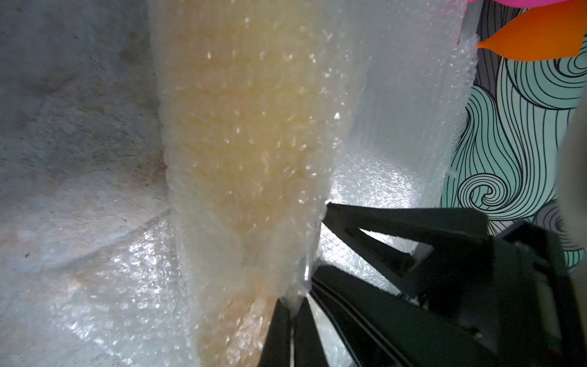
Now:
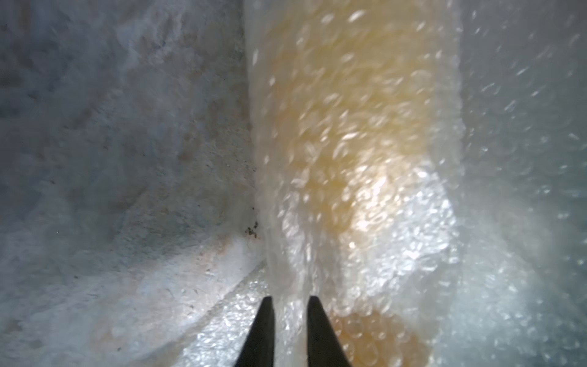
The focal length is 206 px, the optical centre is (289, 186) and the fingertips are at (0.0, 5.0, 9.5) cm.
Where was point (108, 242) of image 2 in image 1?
[19, 128]
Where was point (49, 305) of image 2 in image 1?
out of view
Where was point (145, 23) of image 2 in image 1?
out of view
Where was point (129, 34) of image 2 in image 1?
out of view
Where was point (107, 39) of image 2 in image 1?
out of view
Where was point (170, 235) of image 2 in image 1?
[104, 139]
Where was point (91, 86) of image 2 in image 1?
out of view
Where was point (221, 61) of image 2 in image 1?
out of view
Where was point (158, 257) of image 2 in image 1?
[87, 159]
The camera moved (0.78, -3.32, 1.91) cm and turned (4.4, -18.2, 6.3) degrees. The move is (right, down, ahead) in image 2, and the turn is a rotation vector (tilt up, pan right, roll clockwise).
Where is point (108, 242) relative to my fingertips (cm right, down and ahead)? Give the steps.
Same point in image 1: (19, 128)
Lens distortion: small, but non-square pixels can throw off triangulation
Depth by eye ~ 11.3 cm
Right of the camera ~ -10.0 cm
Down from the camera ~ 2.9 cm
From the fingertips = (right, down, depth) - fingertips = (-10.0, 2.9, 11.3) - (0.0, 5.0, 9.5) = (-10.0, -2.1, 1.8) cm
Would closing now pinch that exact spot? no
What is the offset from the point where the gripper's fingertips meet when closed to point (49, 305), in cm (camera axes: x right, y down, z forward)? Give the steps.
Same point in image 1: out of view, so can't triangulate
Depth by eye ~ 10.6 cm
Right of the camera ~ -12.5 cm
Down from the camera ~ 5.7 cm
From the fingertips = (right, down, depth) - fingertips = (-12.5, 5.7, 10.6) - (0.0, 5.0, 9.5) = (-12.5, 0.7, 1.1) cm
Would closing now pinch that exact spot? no
